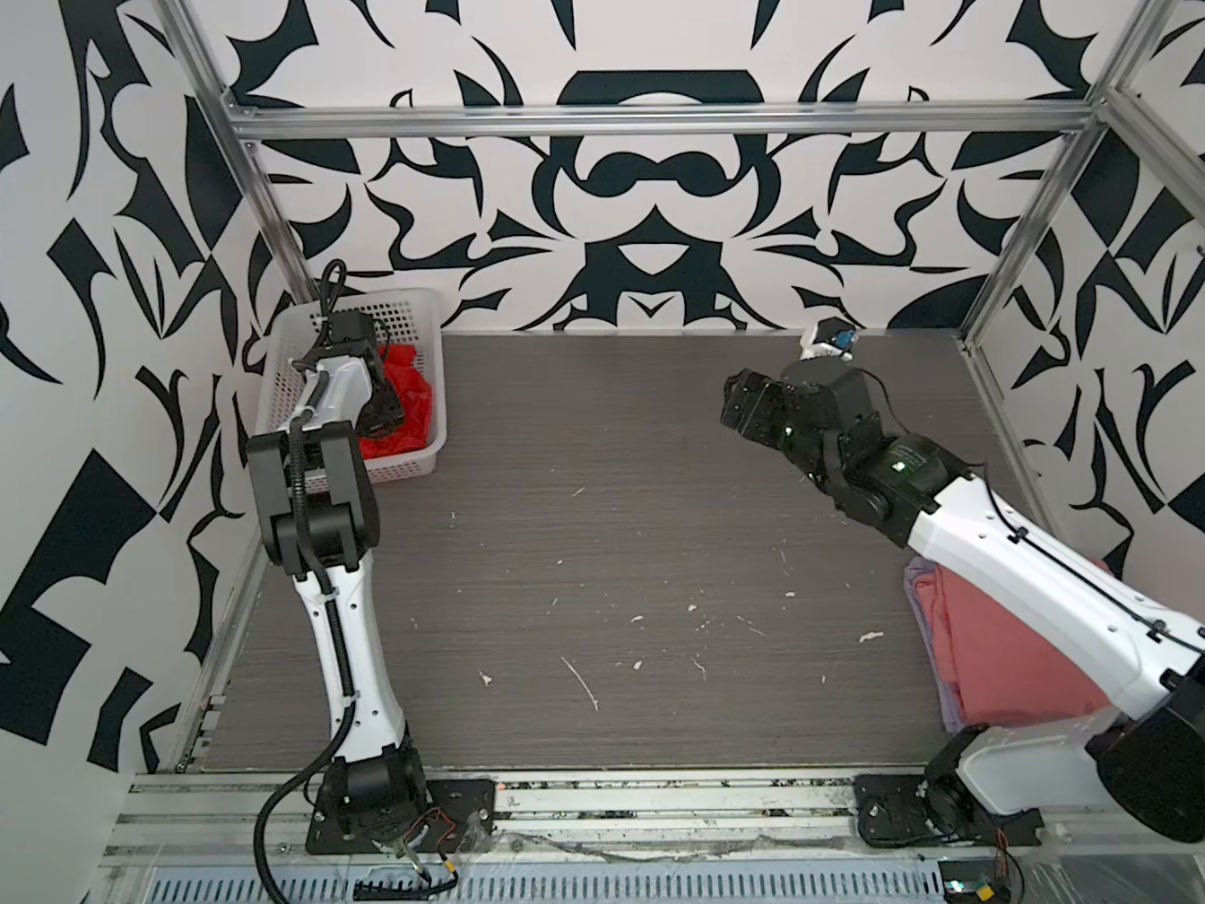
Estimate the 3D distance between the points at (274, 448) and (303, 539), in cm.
10.8
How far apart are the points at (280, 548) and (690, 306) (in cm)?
82.1
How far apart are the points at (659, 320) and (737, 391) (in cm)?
57.9
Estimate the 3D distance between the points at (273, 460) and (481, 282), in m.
0.636
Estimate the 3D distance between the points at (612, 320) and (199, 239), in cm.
65.8
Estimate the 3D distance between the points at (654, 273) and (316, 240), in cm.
57.0
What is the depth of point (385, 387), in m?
1.008
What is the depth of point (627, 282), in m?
1.177
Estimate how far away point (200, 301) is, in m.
0.915
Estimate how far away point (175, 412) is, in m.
0.877
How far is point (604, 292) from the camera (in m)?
1.223
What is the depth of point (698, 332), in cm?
127.7
